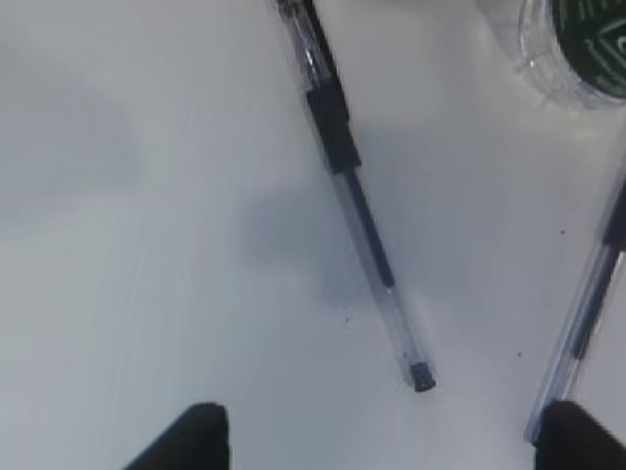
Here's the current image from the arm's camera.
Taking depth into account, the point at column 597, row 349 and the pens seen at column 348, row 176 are 12.1 centimeters apart.
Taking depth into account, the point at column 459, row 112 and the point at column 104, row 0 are 12.7 centimeters apart.
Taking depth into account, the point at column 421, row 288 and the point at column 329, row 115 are 7.0 centimeters apart.
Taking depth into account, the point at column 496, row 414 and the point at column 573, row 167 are 10.0 centimeters apart.
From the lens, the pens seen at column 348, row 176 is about 26.6 centimeters away.
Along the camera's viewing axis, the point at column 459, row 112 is 27.9 centimeters out.
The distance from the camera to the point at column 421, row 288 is 27.2 centimeters.
